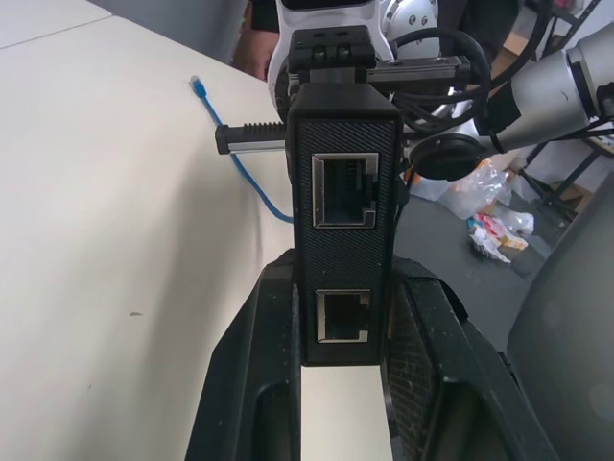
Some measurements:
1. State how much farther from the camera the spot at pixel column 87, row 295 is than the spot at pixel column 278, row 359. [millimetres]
about 149 mm
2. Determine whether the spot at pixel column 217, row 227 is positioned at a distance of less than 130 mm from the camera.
no
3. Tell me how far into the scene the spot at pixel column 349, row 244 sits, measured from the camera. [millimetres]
about 79 mm
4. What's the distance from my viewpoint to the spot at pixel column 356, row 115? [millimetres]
about 72 mm
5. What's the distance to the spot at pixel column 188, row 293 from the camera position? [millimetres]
about 240 mm
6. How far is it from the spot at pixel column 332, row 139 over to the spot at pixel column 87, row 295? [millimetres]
about 194 mm
